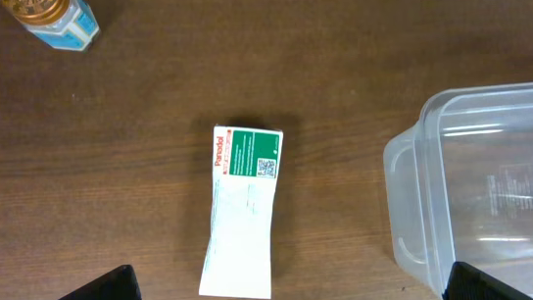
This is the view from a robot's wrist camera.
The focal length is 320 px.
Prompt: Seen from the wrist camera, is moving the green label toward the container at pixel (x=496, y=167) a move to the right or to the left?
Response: right

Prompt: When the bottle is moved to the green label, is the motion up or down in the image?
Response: down

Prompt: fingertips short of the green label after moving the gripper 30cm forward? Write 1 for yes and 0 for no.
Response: 0

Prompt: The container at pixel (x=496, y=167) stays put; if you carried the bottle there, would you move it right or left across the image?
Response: right

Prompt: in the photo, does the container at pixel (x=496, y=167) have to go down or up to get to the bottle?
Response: up

